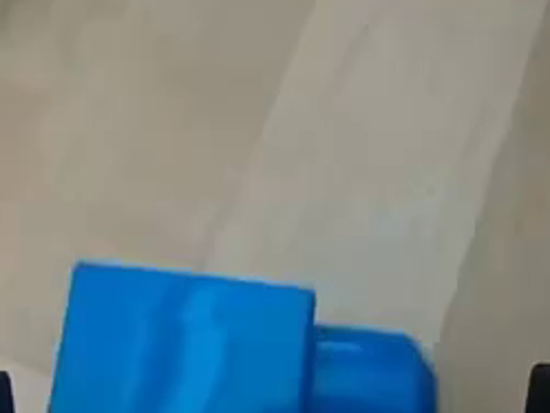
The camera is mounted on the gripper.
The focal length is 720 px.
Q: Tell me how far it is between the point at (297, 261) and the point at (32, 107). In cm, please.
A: 6.8 cm
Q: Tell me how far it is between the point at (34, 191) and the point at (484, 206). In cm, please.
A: 9.3 cm
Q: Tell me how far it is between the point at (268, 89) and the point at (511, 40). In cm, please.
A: 5.3 cm
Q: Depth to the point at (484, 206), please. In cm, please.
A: 14.9 cm
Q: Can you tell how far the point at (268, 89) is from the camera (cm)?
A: 15.9 cm
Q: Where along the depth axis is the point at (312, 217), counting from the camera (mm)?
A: 148 mm
